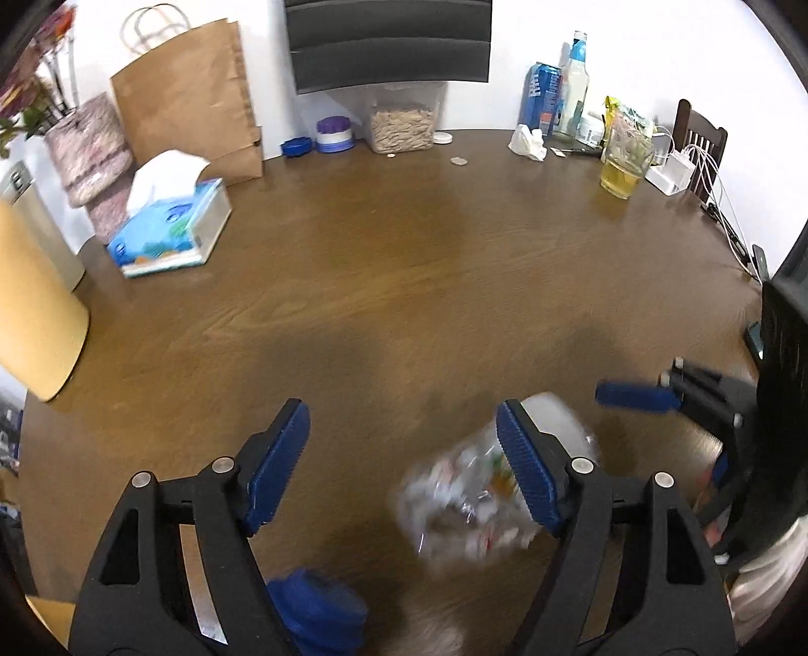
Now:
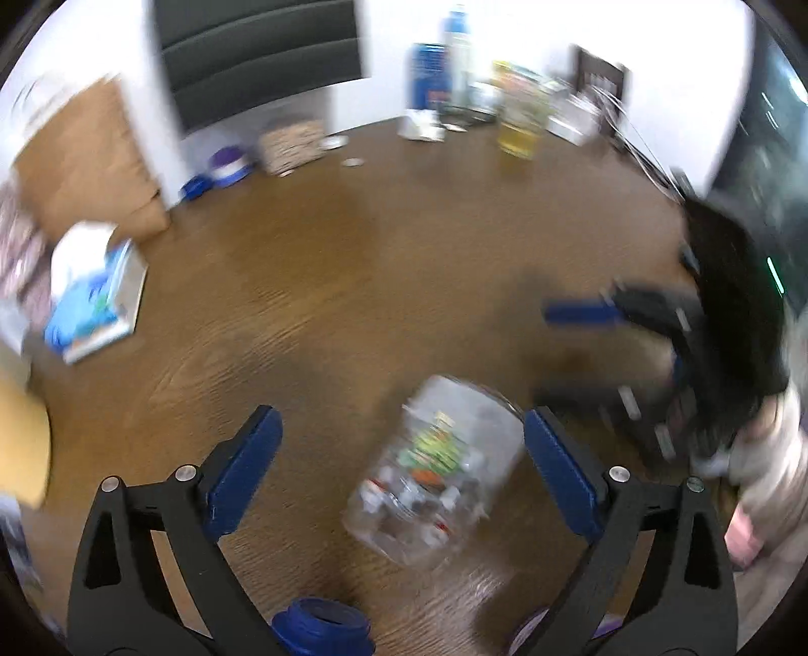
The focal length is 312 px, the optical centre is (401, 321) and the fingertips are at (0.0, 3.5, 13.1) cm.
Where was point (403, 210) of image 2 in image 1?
[495, 220]
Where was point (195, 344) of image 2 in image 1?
[267, 291]
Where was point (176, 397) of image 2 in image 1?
[233, 337]
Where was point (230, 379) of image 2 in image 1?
[293, 335]
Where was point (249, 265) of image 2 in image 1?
[336, 231]
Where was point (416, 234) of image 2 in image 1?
[501, 246]
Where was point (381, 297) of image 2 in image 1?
[454, 298]
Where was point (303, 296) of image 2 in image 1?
[383, 274]
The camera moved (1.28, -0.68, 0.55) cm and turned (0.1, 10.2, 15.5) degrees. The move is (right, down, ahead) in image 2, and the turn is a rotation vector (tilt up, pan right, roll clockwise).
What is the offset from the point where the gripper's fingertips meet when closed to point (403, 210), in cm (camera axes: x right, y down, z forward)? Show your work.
Same point in image 1: (495, 220)
Lens distortion: small
Without the rotation = (495, 220) rotated by (-0.1, -10.2, -15.5) degrees = (409, 210)
Disparity in x = 409 - 403 = 6 px, too small to triangulate
Estimated depth ≈ 32.7 cm
Right of the camera ≈ 0.3 cm
Down from the camera ≈ -12.2 cm
From the fingertips = (right, down, depth) - fingertips = (0.3, -12.2, 32.7) - (0.0, 3.5, 13.1) = (0.3, -15.7, 19.6) cm
Is that point where the fingertips would close? no
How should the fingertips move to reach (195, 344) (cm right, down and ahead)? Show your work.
Same point in image 1: (267, 291)
Lens distortion: too large to triangulate
Estimated depth ≈ 22.9 cm
Right of the camera ≈ -18.0 cm
Down from the camera ≈ 2.0 cm
From the fingertips = (right, down, depth) - fingertips = (-18.0, 2.0, 22.9) - (0.0, 3.5, 13.1) = (-18.0, -1.5, 9.8) cm
Is that point where the fingertips would close? no
